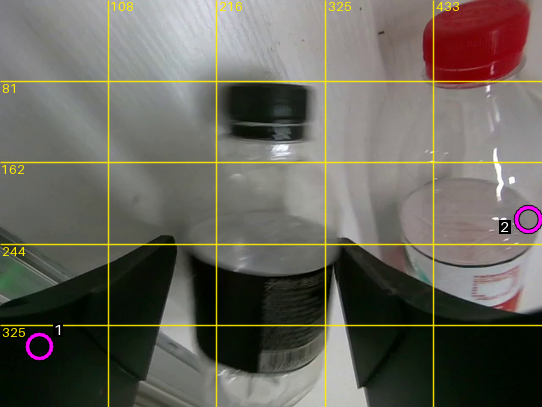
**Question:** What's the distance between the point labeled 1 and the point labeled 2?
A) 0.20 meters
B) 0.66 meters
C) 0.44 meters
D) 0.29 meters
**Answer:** A

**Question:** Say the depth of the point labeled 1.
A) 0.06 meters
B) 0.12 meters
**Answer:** A

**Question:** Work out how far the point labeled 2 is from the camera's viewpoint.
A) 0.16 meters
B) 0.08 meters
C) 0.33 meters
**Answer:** A

